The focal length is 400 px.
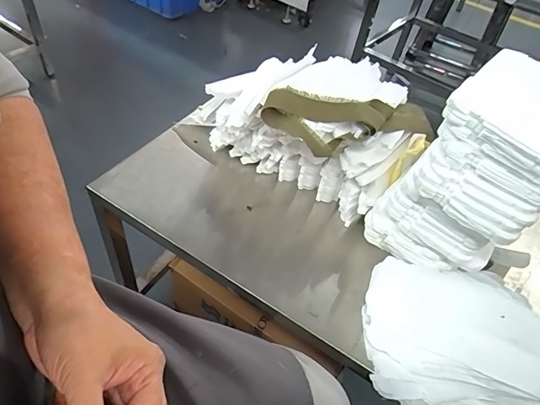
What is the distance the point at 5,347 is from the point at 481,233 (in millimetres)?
474

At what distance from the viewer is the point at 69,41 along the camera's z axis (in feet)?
6.371

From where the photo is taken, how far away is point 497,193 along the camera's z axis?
0.453m

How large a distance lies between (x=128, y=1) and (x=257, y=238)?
6.540 feet

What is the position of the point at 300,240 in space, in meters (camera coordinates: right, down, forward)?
(0.048, 0.061, 0.649)

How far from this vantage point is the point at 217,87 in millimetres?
664

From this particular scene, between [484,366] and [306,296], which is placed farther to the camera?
[306,296]

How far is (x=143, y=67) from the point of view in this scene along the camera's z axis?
1.837m

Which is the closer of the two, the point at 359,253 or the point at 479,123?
the point at 479,123

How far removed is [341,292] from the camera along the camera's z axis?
22.67 inches

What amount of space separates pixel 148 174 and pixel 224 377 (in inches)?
16.73

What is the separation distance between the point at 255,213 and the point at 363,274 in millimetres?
194

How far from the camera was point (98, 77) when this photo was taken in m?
1.840

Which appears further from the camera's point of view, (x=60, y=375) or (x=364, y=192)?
(x=364, y=192)

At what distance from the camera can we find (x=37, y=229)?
0.916ft

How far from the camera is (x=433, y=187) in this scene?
0.483 m

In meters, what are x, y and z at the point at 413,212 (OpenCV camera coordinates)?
(0.188, 0.013, 0.539)

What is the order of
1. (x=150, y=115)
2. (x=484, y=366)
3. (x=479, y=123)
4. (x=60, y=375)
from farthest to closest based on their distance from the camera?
(x=150, y=115), (x=484, y=366), (x=479, y=123), (x=60, y=375)

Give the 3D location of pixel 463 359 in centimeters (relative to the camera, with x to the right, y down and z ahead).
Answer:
(23.1, 18.8, 49.0)

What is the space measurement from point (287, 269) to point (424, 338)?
0.202 m

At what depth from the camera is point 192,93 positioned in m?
1.744

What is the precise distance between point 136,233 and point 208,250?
49.7cm

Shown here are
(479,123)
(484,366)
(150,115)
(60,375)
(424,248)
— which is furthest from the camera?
(150,115)
